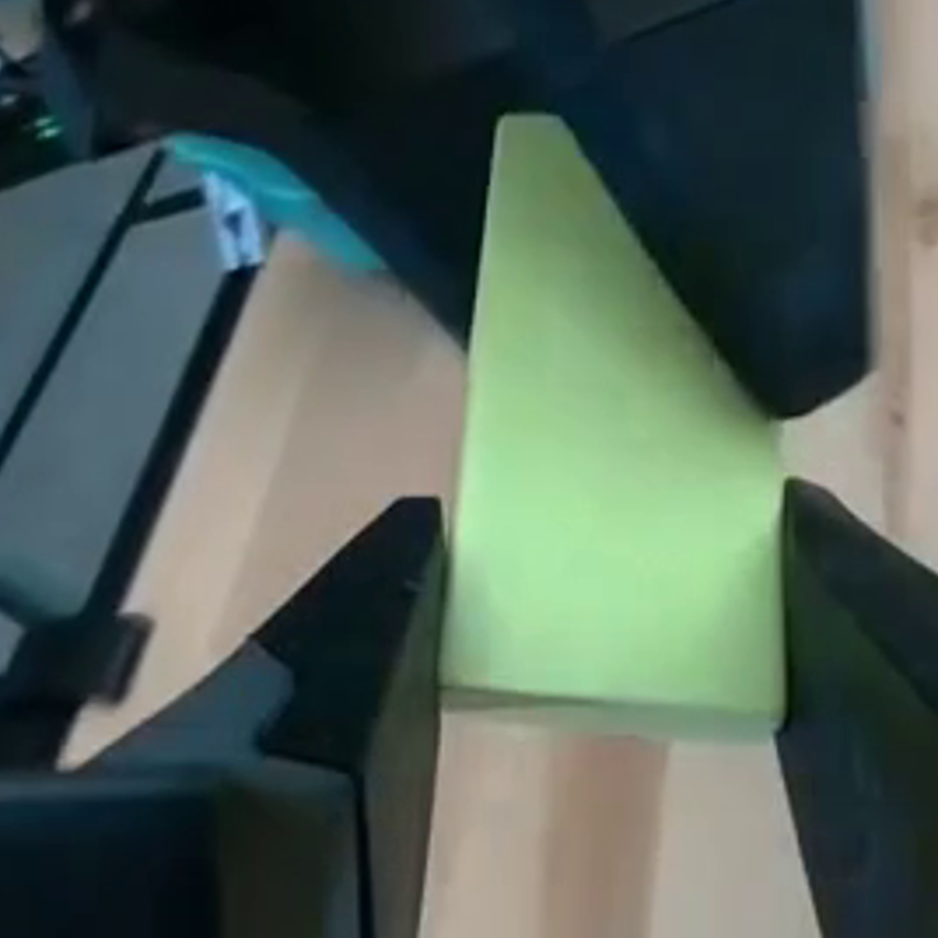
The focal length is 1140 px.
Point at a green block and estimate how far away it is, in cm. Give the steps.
Location: (617, 607)
Edges: (467, 414), (774, 441)
Span in pixels = sqrt((774 - 467)^2 + (441 - 414)^2) = 308 px
Real span: about 2.8 cm
Depth = focal length * real span / span in pixels = 1140 * 2.8 / 308 = 10.4 cm
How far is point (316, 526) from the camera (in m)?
0.319
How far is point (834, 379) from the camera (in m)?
0.098
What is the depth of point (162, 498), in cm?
36.6
